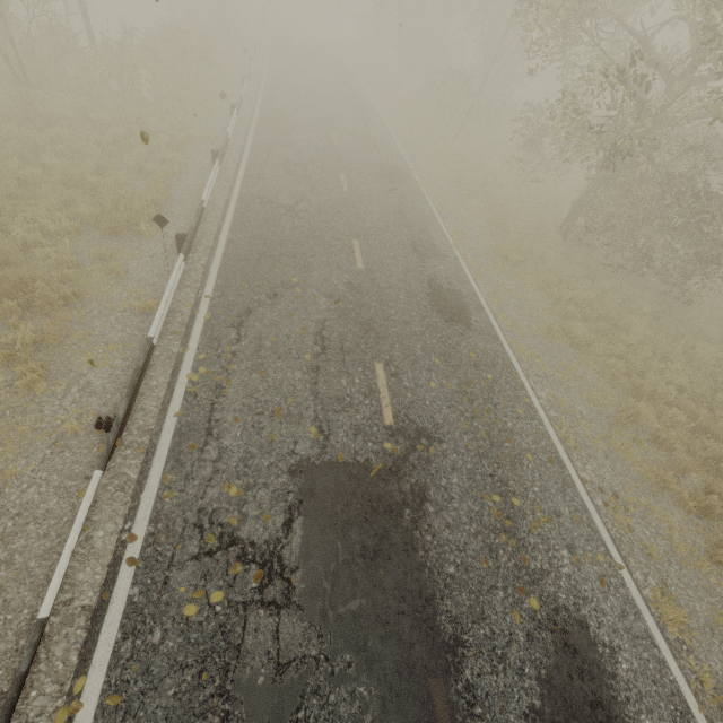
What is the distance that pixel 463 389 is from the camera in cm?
766

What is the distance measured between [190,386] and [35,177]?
27.5 ft

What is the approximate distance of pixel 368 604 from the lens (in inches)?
181

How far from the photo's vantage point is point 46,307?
22.0 feet

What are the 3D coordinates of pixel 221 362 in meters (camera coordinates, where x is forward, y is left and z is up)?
(6.73, 2.60, -0.01)

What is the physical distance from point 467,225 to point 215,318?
36.1ft

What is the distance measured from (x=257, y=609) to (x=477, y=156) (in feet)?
76.6

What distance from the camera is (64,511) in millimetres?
4734

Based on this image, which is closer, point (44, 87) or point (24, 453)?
point (24, 453)

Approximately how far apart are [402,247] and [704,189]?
10.9 meters

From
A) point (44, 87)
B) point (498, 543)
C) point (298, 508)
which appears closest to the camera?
point (298, 508)

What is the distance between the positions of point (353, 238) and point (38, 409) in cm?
835

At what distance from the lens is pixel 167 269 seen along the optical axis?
8.41 meters

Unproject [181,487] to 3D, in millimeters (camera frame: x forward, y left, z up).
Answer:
(5094, 2539, -1775)

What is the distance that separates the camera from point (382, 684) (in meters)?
4.09

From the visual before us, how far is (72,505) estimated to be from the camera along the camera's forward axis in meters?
4.80

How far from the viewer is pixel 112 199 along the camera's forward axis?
9.35 m

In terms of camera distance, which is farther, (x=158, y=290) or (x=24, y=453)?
(x=158, y=290)

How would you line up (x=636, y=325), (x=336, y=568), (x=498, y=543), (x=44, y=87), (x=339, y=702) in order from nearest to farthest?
(x=339, y=702) < (x=336, y=568) < (x=498, y=543) < (x=636, y=325) < (x=44, y=87)

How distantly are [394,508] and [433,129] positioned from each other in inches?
938

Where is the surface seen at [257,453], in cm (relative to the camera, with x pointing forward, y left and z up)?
(564, 163, -144)

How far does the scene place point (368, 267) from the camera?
10000 mm

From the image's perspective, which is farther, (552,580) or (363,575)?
(552,580)
